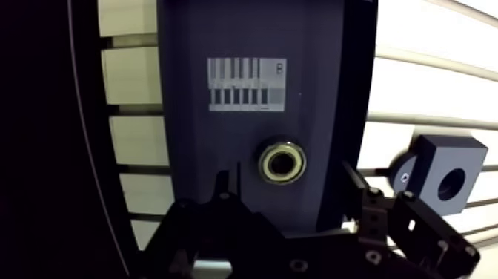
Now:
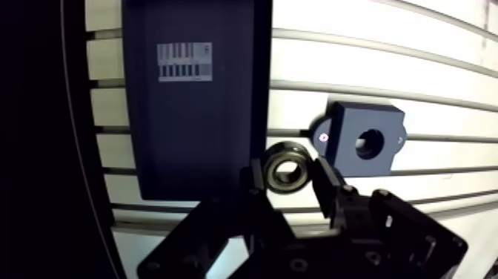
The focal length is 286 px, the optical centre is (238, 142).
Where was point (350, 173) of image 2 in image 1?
hidden
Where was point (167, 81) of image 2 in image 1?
[221, 110]
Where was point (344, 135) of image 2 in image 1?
[430, 176]
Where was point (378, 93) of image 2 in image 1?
[460, 123]
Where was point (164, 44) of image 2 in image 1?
[219, 59]
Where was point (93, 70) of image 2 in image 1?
[111, 90]
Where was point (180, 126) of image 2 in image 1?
[236, 168]
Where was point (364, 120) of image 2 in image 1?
[451, 159]
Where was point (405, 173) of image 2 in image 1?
[469, 204]
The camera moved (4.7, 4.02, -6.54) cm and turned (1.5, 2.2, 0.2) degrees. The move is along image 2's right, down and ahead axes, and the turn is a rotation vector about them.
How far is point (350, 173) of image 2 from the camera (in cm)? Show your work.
Same point in image 1: hidden, so can't triangulate
Estimated depth ≈ 28.3 cm
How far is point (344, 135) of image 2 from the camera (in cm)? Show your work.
Same point in image 1: (430, 176)
Lens distortion: too large to triangulate
Estimated depth ≈ 26.4 cm
